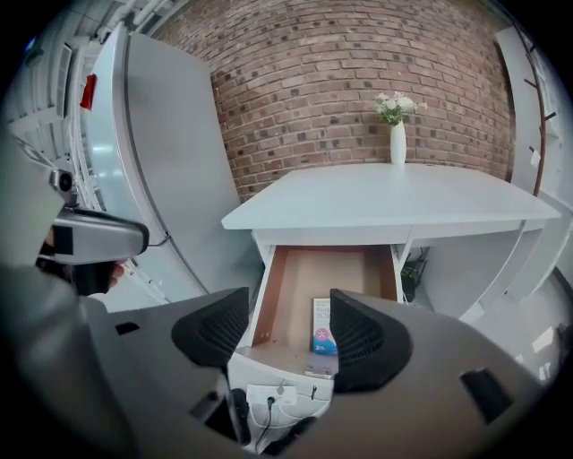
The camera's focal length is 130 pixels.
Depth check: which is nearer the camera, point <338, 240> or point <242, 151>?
point <338, 240>
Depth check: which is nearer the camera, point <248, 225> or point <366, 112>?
point <248, 225>
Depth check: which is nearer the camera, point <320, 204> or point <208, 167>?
point <320, 204>
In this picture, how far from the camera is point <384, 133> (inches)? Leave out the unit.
20.2
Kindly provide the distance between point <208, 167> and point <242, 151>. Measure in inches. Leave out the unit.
10.1
